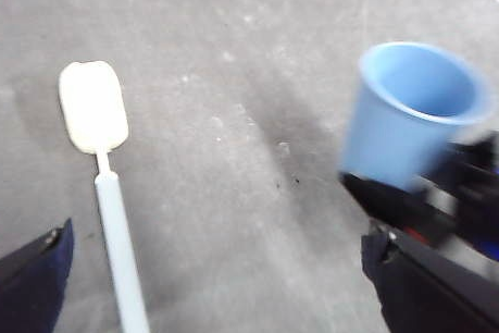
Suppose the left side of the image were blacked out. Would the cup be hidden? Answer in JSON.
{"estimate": "no"}
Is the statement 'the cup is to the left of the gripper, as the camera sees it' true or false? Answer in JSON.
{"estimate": "false"}
